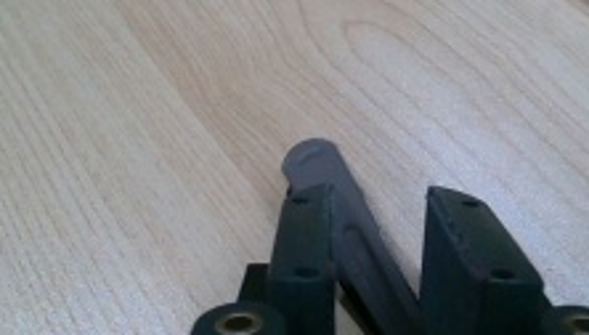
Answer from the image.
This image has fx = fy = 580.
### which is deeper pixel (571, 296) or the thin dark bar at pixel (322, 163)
The thin dark bar at pixel (322, 163), by depth.

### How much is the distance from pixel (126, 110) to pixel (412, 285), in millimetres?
Roughly 89 mm.

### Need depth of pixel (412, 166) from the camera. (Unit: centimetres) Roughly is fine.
It's 12 cm away.

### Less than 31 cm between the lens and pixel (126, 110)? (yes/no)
Yes.

